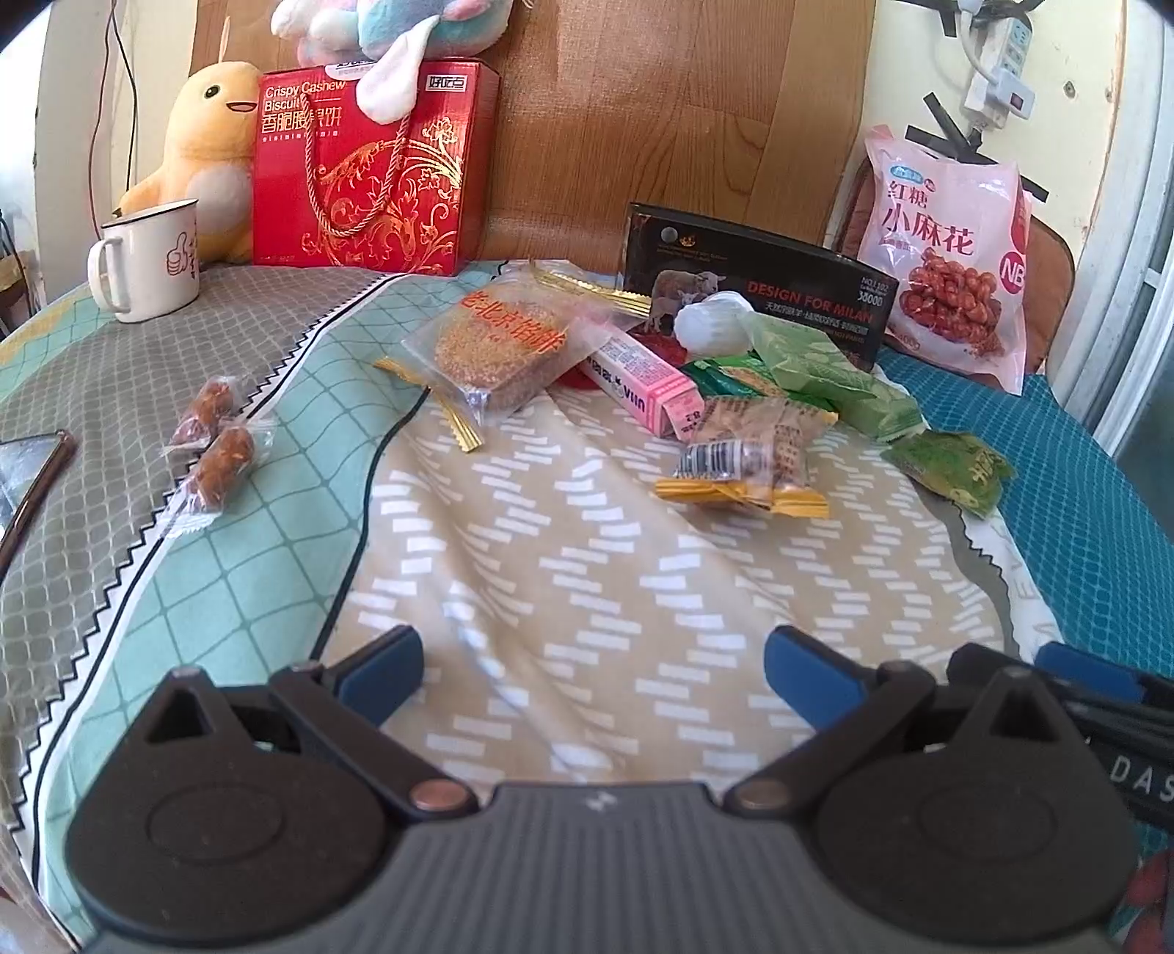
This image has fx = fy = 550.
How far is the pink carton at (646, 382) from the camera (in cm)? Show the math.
Real size: about 3.0 cm
Endpoints: (627, 409), (663, 360)
Apparent size = sqrt((663 - 627)^2 + (409 - 360)^2) = 61 px
Distance = focal length * real size / apparent size = 550 * 3.0 / 61 = 27.0 cm
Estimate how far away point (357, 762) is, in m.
0.064
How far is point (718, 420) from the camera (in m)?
0.223
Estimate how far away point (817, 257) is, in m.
0.330
